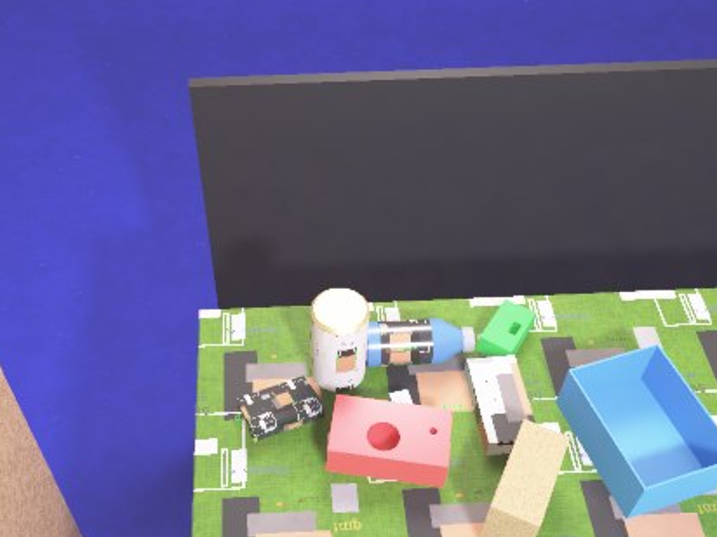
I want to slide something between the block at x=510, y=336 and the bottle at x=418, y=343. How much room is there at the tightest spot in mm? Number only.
10
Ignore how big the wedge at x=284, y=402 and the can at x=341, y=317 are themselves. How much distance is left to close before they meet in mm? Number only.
8
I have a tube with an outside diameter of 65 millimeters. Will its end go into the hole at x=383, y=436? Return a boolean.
False
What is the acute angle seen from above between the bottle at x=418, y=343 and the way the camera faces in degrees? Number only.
82
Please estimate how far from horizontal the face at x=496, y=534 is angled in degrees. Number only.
90
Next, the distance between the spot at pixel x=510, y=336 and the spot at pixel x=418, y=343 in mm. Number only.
121
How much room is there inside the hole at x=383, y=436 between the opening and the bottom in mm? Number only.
25
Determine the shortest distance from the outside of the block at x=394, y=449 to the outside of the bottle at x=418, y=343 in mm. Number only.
61
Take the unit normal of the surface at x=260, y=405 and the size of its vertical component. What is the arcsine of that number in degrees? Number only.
66
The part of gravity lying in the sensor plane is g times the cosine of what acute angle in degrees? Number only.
49
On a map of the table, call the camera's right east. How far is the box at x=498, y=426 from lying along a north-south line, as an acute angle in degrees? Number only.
10
